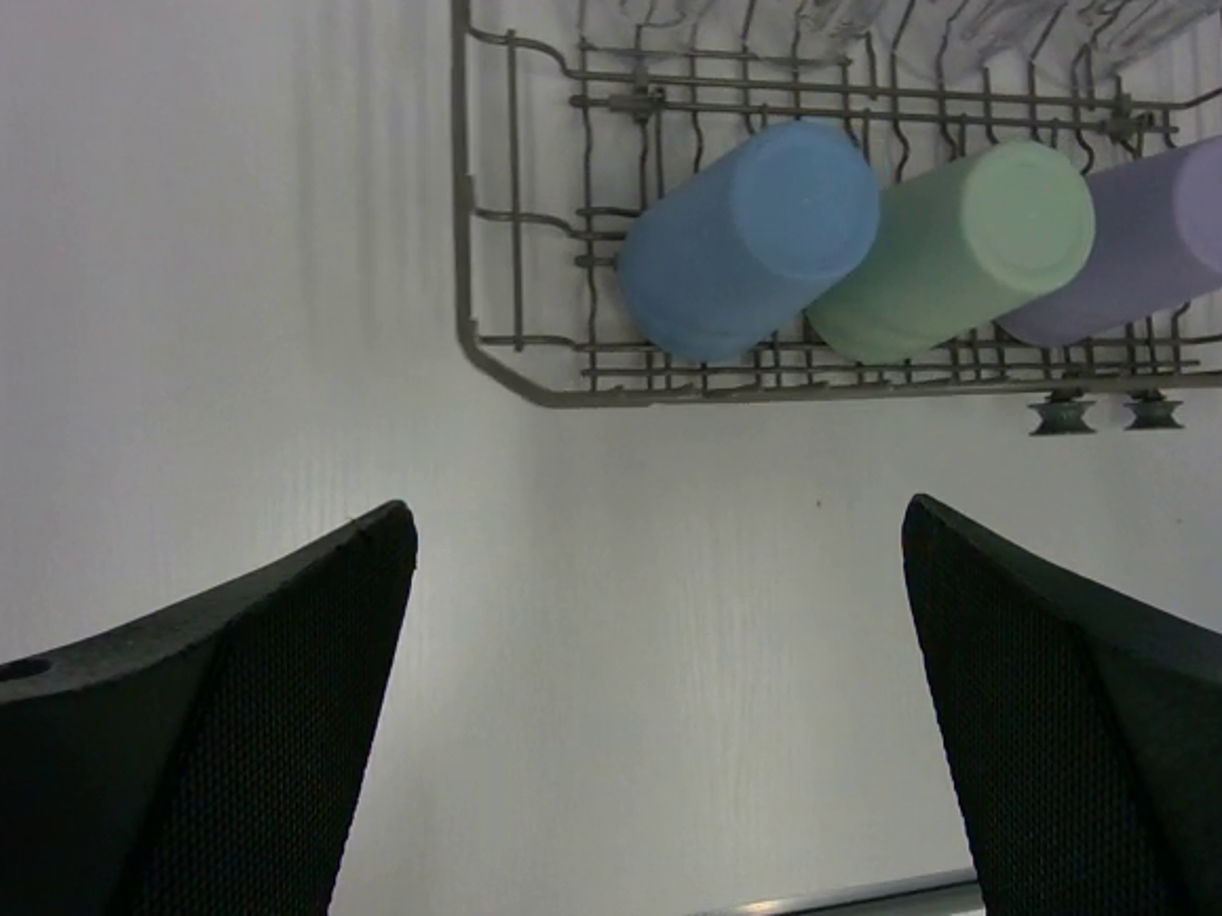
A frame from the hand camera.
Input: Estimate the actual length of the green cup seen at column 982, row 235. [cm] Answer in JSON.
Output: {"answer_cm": 14.0}
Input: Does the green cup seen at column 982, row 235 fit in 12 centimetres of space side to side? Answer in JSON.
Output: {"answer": true}
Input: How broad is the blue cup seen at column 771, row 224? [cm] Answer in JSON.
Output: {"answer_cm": 6.6}
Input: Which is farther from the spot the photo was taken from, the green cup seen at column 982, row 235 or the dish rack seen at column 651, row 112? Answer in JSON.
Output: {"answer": "dish rack"}
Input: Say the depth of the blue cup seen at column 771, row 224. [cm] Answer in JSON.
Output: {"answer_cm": 29.2}
